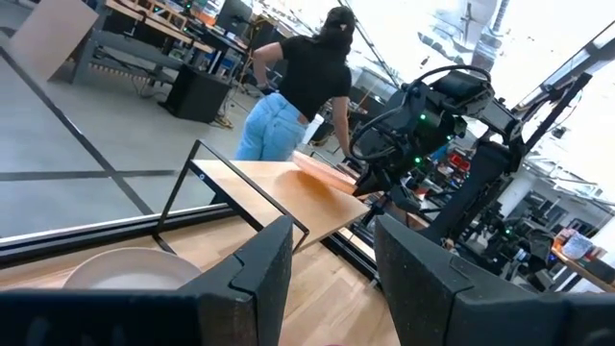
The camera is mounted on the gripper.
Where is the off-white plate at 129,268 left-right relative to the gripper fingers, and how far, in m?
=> My estimate is 0.248 metres left.
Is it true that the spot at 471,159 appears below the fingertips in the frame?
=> No.
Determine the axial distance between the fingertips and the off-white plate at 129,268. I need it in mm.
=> Around 242 millimetres forward.
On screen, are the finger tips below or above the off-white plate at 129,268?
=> In the photo, the finger tips are above the off-white plate at 129,268.
